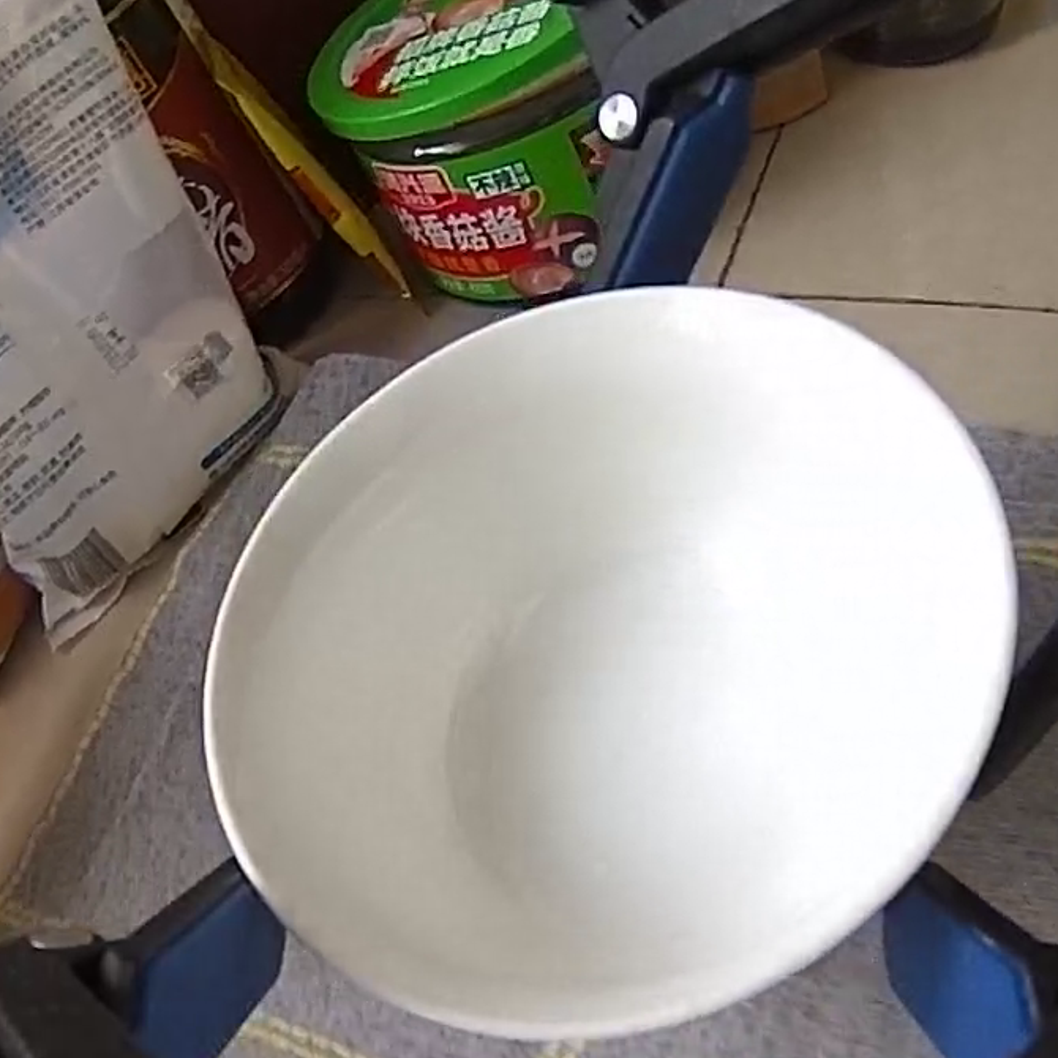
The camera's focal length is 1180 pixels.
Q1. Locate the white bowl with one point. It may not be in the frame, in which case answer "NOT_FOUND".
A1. (610, 659)

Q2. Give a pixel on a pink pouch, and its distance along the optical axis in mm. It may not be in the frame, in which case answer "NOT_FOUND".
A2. NOT_FOUND

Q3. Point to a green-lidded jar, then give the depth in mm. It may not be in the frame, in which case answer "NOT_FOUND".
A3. (466, 139), 297 millimeters

